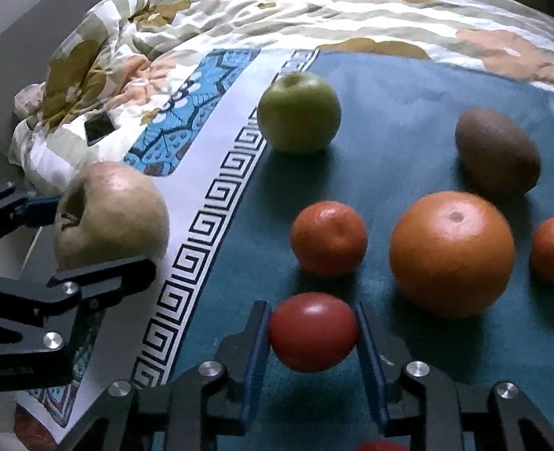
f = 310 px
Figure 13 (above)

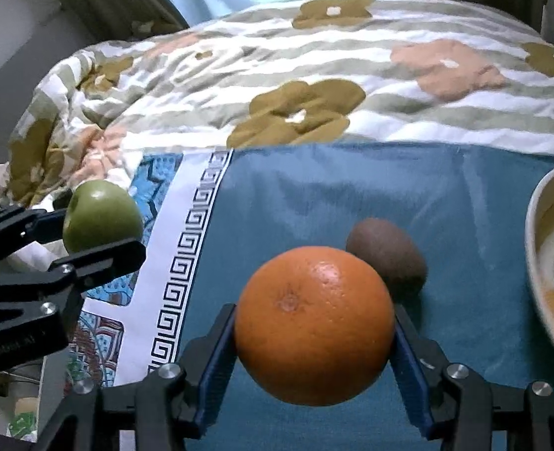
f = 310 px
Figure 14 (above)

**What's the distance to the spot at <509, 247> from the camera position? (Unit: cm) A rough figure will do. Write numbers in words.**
Nineteen centimetres.

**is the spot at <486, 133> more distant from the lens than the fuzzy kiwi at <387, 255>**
Yes.

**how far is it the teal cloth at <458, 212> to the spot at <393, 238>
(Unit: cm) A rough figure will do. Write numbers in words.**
Eight centimetres.

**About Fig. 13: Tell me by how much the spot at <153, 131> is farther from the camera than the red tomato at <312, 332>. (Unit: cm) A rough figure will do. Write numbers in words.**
Fifteen centimetres.

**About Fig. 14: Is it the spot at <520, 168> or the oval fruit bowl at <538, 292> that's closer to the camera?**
The oval fruit bowl at <538, 292>.

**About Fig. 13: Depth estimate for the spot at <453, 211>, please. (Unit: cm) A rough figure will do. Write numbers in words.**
Eleven centimetres.

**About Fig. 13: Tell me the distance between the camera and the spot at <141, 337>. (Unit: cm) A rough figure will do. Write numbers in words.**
Sixteen centimetres.

